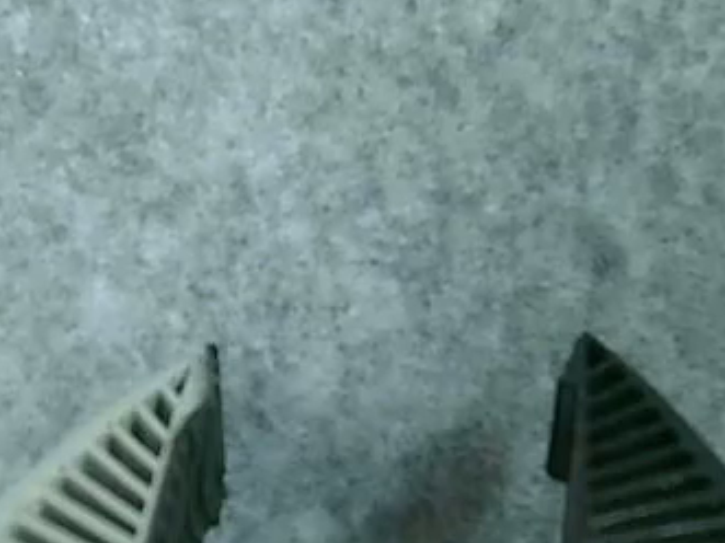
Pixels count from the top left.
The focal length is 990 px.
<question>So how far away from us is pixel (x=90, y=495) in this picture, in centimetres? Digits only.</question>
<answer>9.5</answer>
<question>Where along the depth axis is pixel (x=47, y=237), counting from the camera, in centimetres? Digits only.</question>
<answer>10.9</answer>
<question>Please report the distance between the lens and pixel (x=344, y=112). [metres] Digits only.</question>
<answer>0.114</answer>
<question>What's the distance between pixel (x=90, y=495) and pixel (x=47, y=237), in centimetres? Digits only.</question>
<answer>3.0</answer>
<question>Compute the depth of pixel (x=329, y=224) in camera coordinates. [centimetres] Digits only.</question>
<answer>11.5</answer>
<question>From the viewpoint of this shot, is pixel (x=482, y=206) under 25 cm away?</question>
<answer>Yes</answer>
